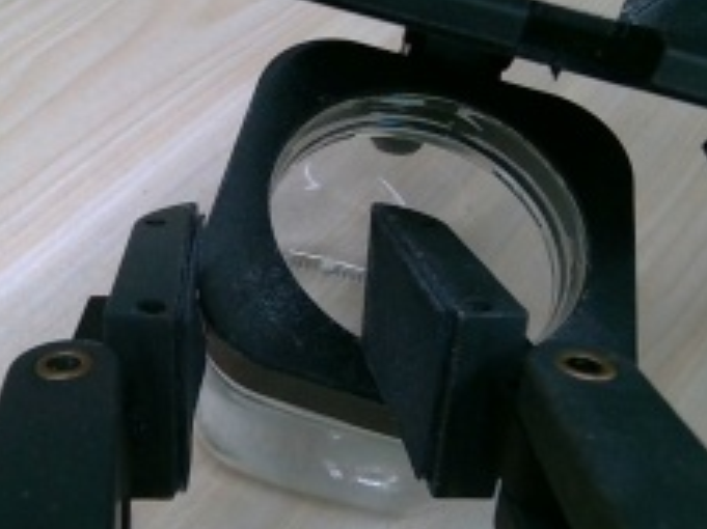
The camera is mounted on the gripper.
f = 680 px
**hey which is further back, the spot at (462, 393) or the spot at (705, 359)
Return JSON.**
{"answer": "spot at (705, 359)"}

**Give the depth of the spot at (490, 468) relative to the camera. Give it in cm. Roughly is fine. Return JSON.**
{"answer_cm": 9}

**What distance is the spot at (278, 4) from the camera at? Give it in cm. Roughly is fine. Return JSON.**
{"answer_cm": 26}

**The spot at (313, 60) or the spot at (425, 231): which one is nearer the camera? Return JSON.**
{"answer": "spot at (425, 231)"}

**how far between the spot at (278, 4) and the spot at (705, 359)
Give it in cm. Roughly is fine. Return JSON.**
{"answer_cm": 19}

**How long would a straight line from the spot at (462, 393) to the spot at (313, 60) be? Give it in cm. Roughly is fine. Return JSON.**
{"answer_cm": 7}

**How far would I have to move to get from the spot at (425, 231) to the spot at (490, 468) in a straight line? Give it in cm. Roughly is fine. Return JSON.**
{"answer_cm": 3}

